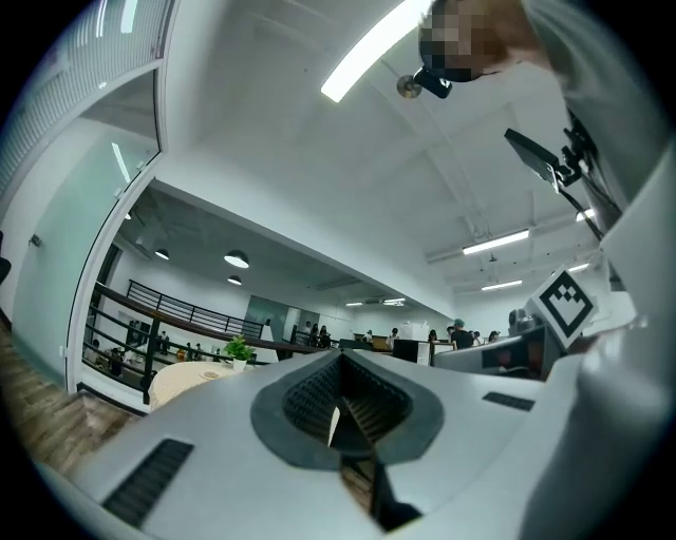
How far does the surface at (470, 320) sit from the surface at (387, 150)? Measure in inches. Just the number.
249.4
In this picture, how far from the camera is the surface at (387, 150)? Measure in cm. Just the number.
212.1
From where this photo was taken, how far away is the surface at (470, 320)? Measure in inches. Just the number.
193.9
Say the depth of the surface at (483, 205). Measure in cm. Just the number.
244.6
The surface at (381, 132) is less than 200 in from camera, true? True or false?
true
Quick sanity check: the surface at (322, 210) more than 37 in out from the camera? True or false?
true
